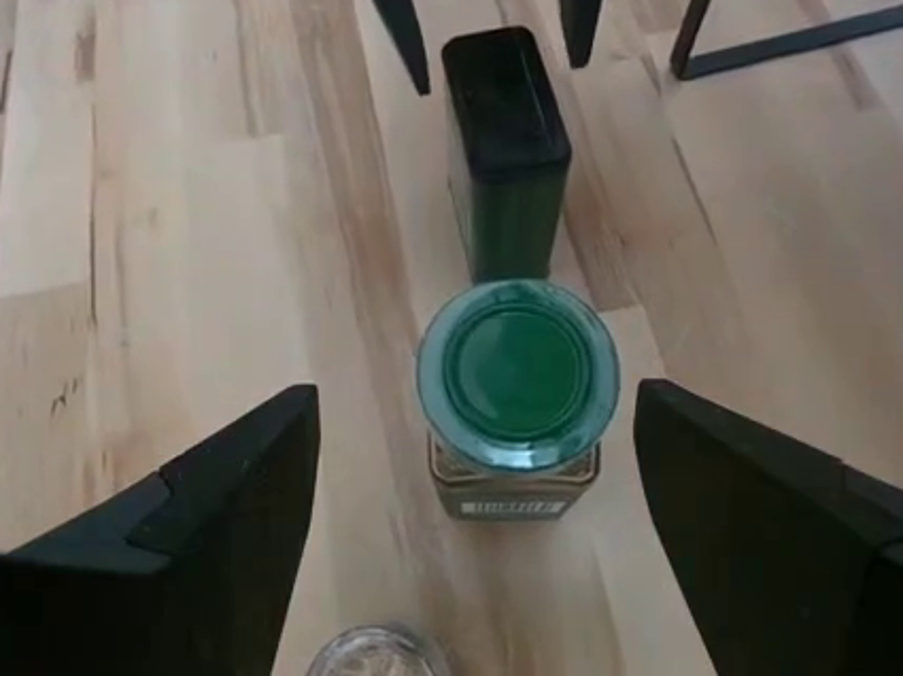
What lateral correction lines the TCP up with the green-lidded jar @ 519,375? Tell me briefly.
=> 1.2 cm to the right or so.
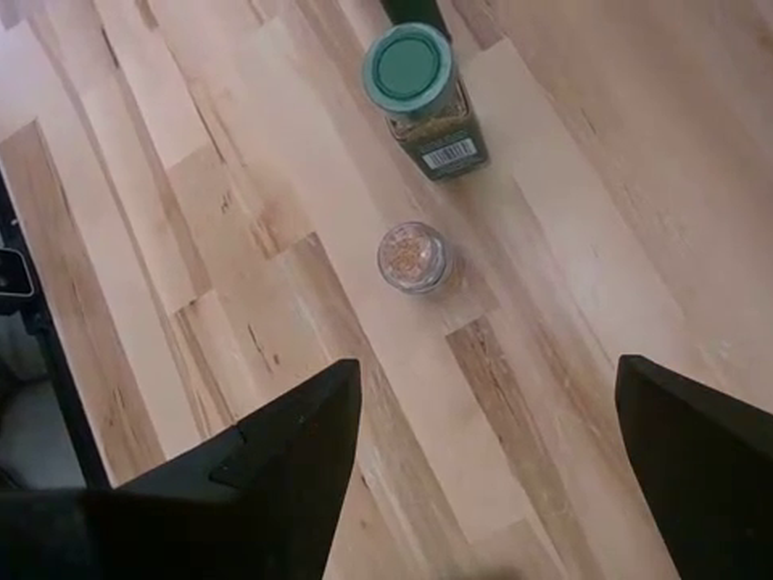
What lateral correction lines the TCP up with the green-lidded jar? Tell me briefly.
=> 2.7 cm to the left or so.
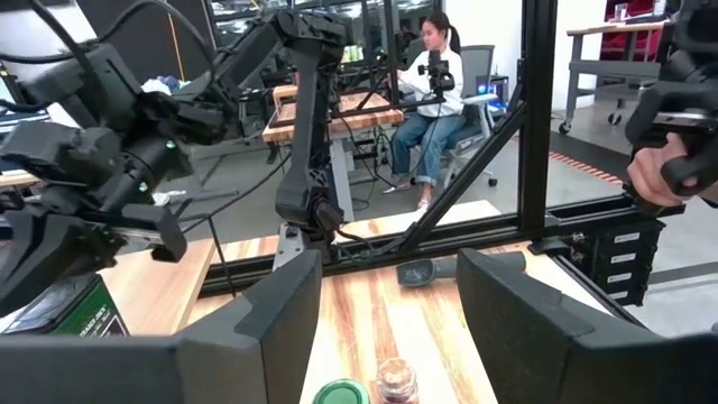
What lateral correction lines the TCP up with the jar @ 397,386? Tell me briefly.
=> 2.4 cm to the right or so.
